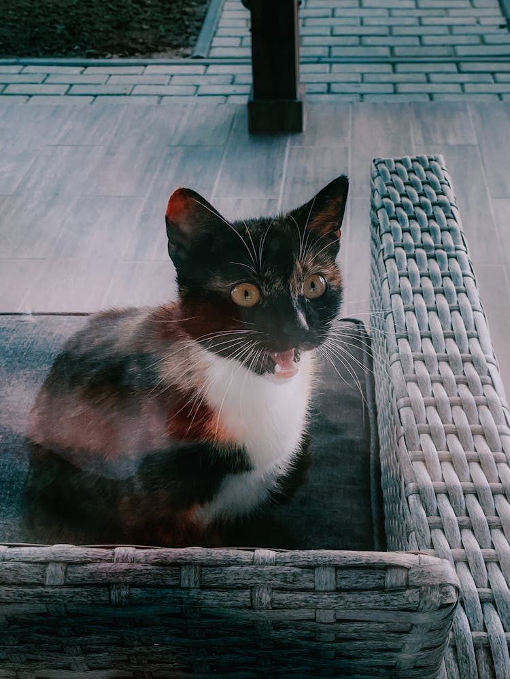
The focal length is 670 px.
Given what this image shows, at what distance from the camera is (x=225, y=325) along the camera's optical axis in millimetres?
741

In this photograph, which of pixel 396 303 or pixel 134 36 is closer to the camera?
pixel 396 303

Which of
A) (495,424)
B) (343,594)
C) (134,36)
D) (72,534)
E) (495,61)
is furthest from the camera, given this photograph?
(495,61)

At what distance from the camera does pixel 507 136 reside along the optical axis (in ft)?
6.00

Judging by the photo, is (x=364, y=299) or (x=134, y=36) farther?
(x=134, y=36)

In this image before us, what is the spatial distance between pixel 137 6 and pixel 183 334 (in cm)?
125

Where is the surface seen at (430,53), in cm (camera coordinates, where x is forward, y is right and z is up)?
(221, 58, 94)

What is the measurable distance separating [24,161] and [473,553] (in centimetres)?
122

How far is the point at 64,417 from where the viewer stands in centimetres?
80

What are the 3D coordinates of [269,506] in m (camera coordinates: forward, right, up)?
(0.82, 0.02, -0.21)

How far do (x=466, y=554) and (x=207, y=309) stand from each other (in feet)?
1.34

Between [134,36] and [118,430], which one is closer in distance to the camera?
[118,430]

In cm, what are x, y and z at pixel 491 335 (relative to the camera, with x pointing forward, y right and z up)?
(152, 54, 1)

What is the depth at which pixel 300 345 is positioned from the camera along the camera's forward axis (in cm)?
76

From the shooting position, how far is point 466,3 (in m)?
2.63

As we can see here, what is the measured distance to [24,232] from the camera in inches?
51.6

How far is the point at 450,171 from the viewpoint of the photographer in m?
1.57

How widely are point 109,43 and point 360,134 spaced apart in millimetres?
687

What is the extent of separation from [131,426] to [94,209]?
0.70m

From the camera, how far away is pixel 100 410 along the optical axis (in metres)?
0.77

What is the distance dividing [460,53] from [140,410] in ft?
6.76

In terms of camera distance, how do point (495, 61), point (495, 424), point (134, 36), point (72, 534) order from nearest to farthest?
1. point (72, 534)
2. point (495, 424)
3. point (134, 36)
4. point (495, 61)

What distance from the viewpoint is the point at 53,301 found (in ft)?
3.60
